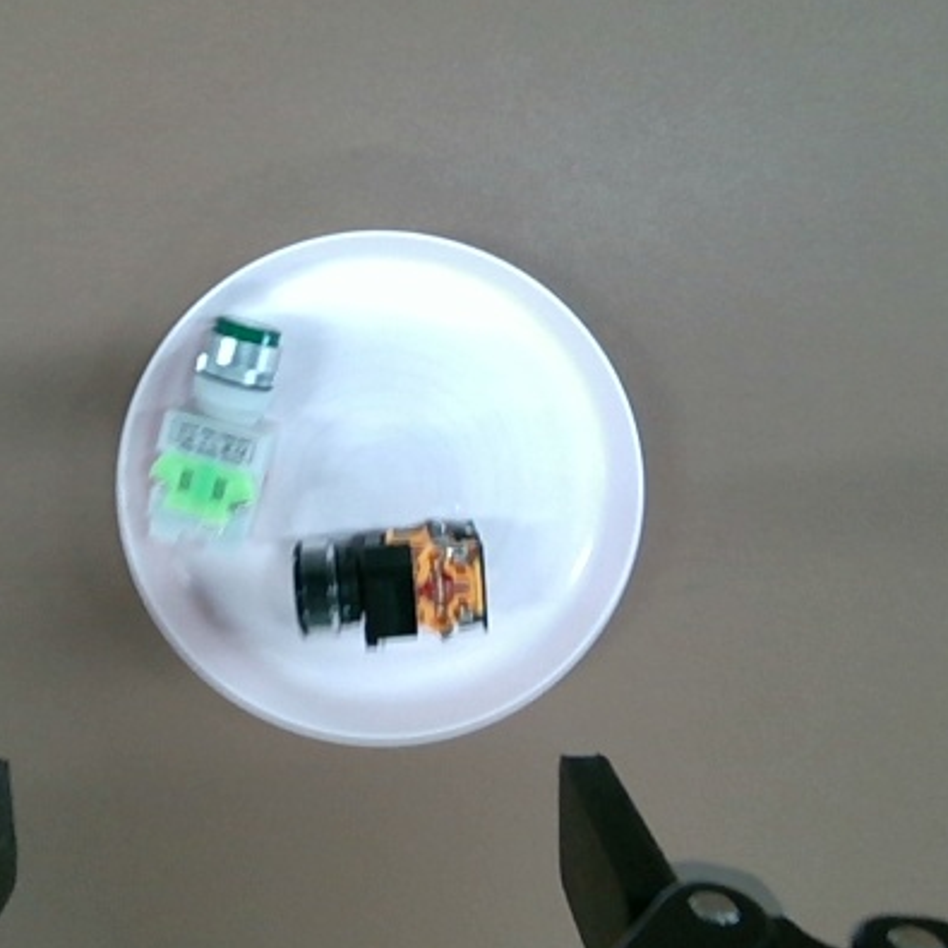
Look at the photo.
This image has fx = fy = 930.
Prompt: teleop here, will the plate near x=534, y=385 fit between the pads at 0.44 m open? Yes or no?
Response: Yes

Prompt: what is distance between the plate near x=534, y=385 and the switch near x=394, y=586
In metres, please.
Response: 0.087 m

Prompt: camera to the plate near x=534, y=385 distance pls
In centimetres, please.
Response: 33.1 cm

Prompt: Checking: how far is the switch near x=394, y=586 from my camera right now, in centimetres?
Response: 32.2 cm

